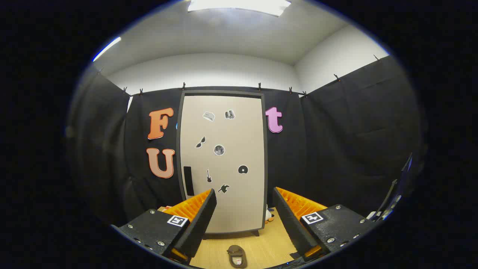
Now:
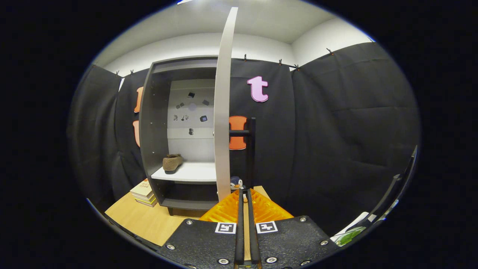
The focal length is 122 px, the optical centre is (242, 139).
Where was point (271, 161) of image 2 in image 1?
[287, 185]
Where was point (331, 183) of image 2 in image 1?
[339, 197]
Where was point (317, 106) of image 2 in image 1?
[325, 132]
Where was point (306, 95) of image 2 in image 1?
[315, 122]
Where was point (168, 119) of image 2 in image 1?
hidden
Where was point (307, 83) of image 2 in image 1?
[315, 110]
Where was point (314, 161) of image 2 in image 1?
[325, 180]
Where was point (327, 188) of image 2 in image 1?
[337, 202]
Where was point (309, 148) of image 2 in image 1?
[320, 170]
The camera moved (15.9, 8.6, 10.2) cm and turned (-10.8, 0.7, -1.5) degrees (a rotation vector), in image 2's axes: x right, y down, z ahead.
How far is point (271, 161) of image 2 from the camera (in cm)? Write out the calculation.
Same point in image 1: (287, 185)
Lens distortion: too large to triangulate
Depth by eye: about 103.5 cm
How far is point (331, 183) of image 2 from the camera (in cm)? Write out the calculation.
Same point in image 1: (339, 197)
Lens distortion: too large to triangulate
Depth by eye: about 72.4 cm
